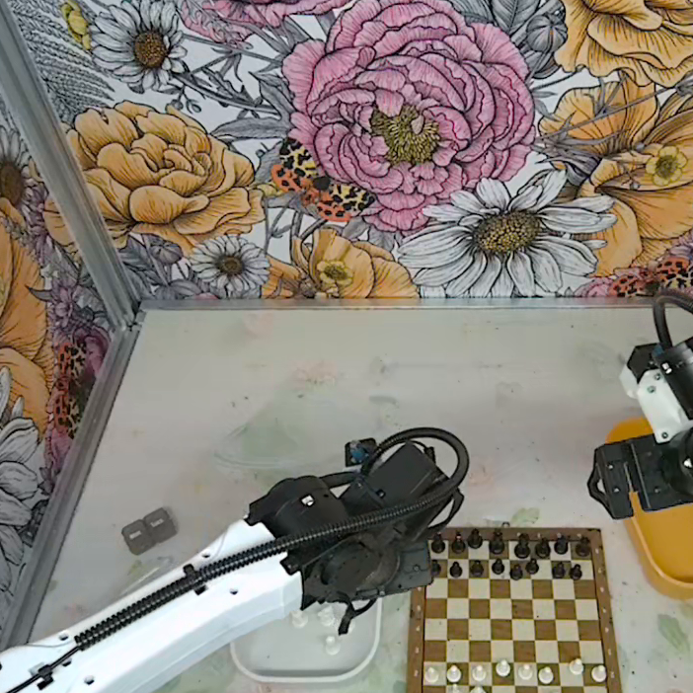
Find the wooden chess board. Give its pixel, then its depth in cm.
(512, 628), 87.8 cm
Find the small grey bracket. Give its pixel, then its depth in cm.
(158, 525), 96.2 cm
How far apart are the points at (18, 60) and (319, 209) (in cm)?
42.3
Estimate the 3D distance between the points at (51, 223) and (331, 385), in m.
0.45
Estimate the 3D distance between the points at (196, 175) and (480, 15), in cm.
46.9
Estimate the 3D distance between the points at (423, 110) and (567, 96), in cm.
19.6
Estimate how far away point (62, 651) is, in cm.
43.9
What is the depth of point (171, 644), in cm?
45.8
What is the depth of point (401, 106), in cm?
102.0
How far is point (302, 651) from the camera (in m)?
0.87
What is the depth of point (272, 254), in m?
1.22
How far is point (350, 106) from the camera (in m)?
1.02
